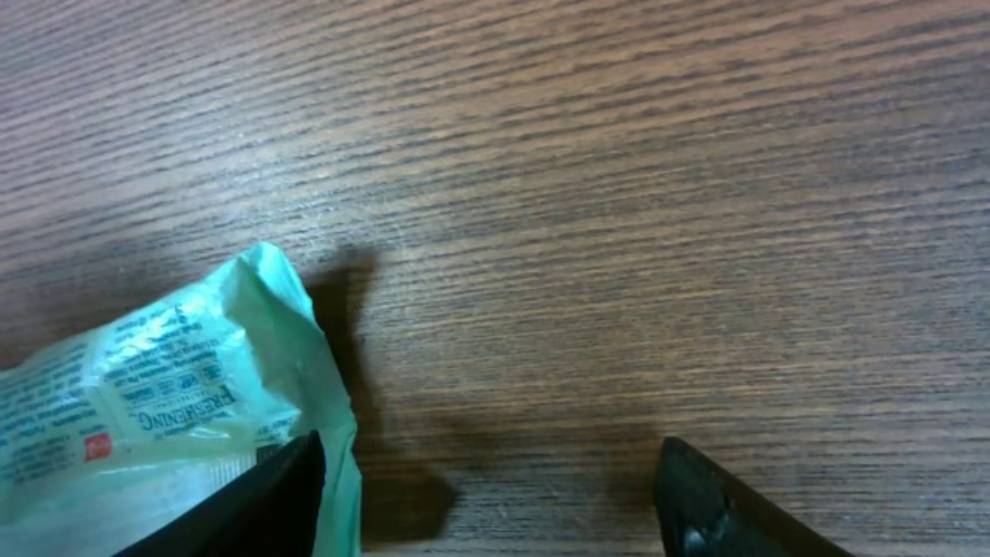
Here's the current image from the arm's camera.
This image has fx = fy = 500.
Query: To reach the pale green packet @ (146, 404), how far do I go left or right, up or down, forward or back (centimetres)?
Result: 6.6 cm left, then 0.9 cm up, then 0.4 cm forward.
